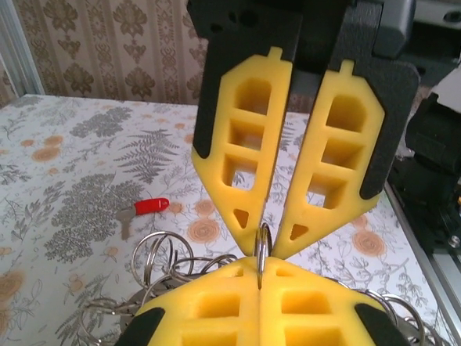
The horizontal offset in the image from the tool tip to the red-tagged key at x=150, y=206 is 13.5 centimeters to the left.
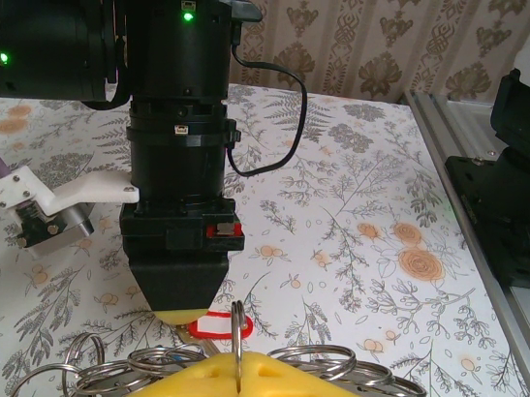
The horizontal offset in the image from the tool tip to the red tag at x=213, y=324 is 1.5 centimeters to the left.
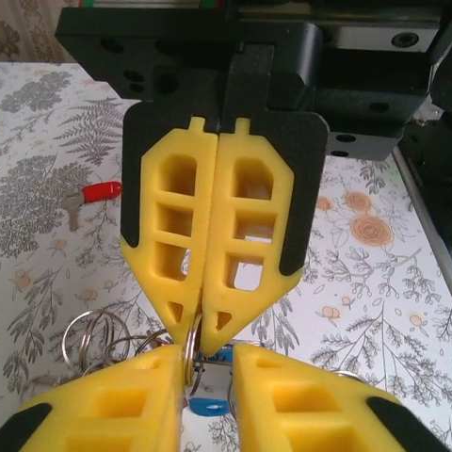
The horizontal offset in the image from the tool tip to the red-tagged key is 10.3 centimeters to the left.
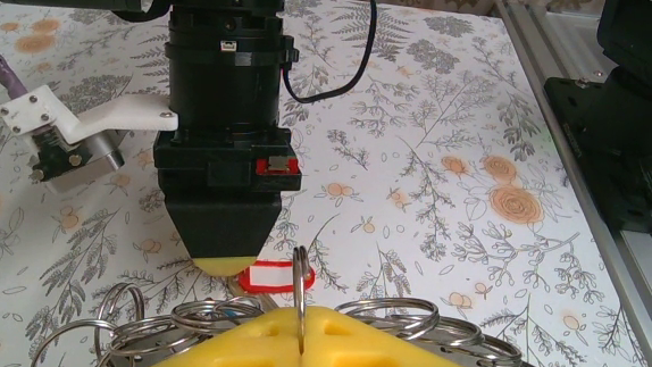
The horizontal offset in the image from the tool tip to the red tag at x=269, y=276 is 1.7 centimeters to the left.
